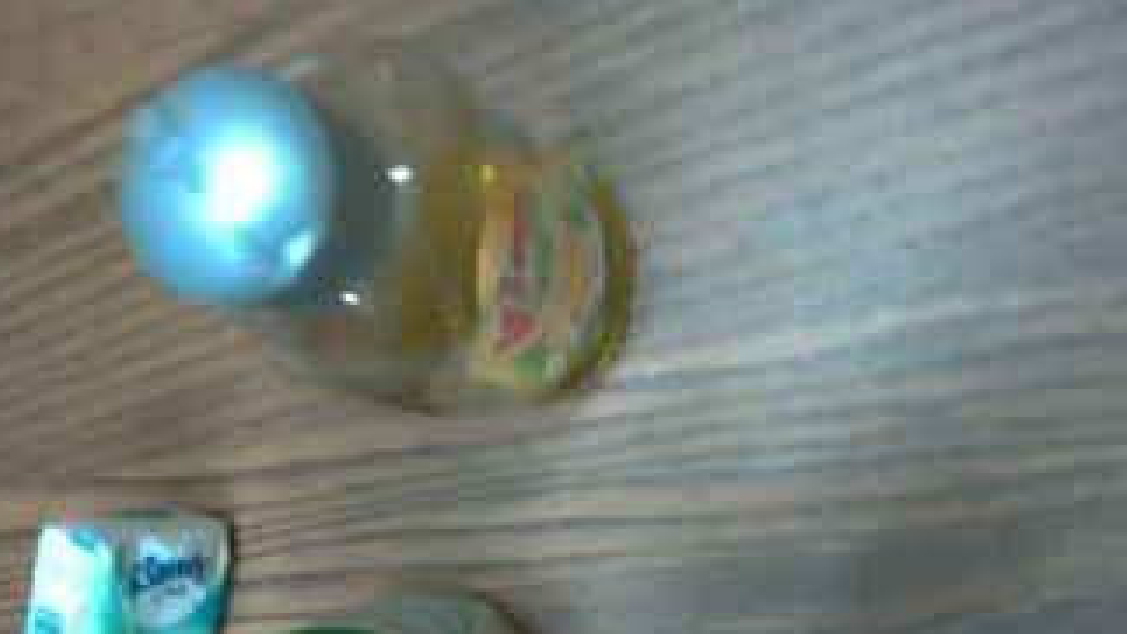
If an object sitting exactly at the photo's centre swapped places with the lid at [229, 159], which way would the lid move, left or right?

right

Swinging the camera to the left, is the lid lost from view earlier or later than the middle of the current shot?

later

